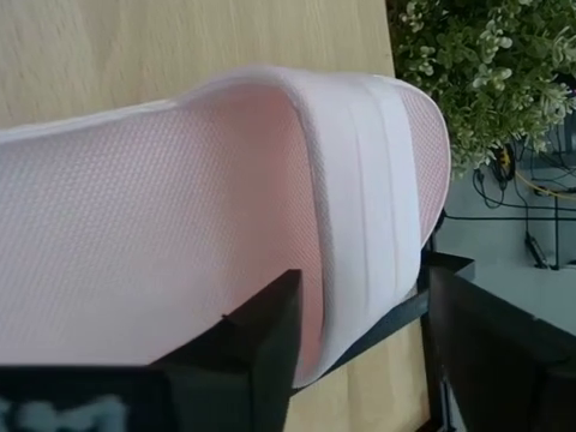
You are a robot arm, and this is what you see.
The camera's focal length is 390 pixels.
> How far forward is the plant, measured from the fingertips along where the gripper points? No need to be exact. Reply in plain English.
15 centimetres from the fingertips.
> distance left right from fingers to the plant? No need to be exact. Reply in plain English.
Around 8 centimetres to the right.
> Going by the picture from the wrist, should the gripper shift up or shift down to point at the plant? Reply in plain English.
Head up to aim at the plant.
